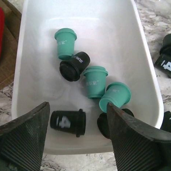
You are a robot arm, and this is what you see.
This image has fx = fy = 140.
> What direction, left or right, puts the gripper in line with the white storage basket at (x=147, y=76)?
Right.
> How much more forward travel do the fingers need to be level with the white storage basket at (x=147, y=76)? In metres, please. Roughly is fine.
0.04 metres.
